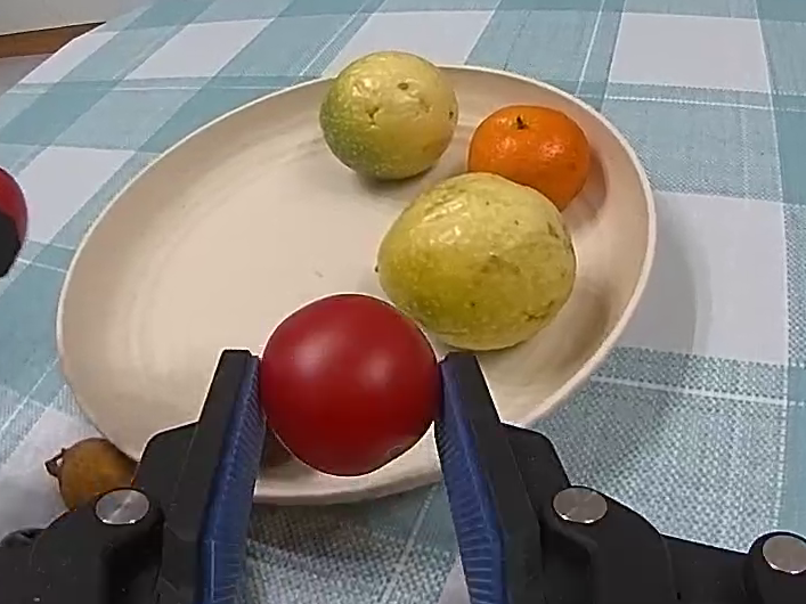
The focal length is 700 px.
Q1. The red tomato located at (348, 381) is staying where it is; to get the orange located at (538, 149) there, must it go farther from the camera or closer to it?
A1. closer

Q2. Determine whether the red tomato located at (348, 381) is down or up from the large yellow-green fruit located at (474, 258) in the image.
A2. down

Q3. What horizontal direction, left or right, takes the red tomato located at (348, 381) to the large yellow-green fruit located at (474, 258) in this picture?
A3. right

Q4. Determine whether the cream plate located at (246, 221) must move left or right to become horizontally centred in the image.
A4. right

